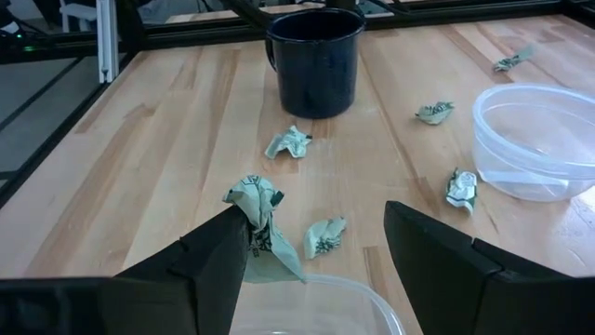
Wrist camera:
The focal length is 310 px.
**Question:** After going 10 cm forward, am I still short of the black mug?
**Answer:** yes

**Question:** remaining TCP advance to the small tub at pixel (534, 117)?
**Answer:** around 17.8 cm

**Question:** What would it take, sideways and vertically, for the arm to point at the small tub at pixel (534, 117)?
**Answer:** 20.7 cm right, 0.0 cm up

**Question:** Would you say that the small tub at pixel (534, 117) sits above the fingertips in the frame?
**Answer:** yes

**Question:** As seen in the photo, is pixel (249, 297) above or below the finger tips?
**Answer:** below

